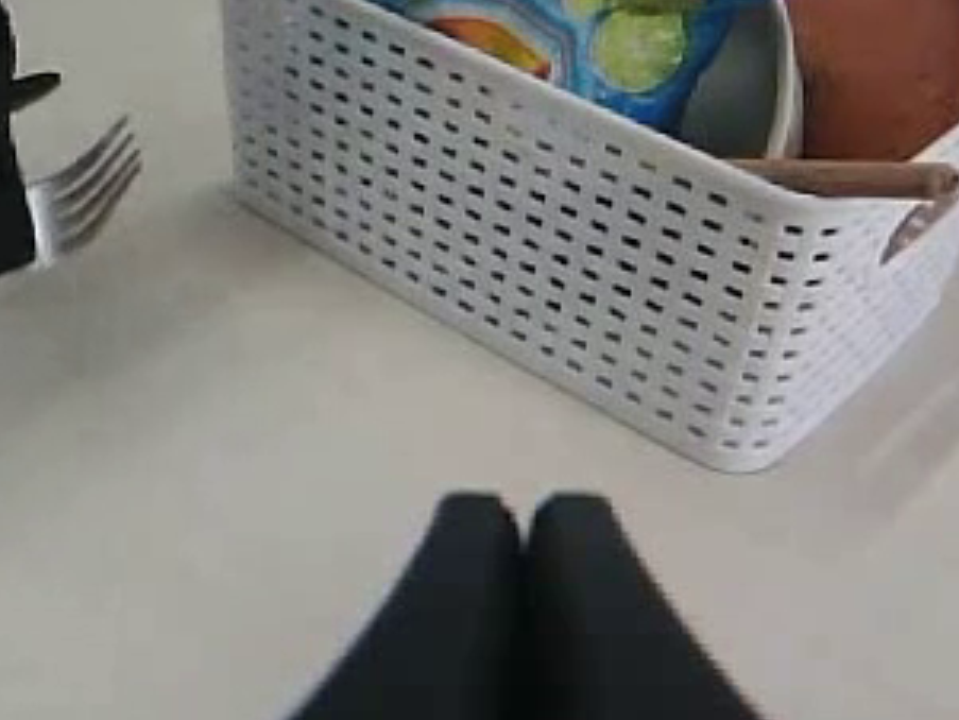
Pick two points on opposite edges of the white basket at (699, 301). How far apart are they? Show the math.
Actual size ≈ 21.7 cm
Edges: (229, 100), (954, 260)
Size in the image = sqrt((954 - 229)^2 + (260 - 100)^2) = 742 px
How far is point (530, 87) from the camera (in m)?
0.385
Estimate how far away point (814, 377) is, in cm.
39.9
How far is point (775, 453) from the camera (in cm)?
41.2
